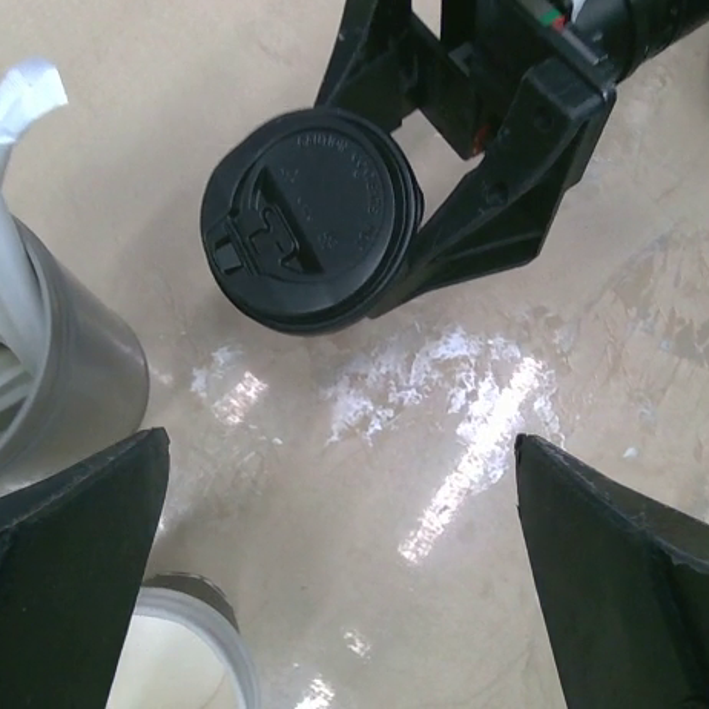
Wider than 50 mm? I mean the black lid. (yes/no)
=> Yes
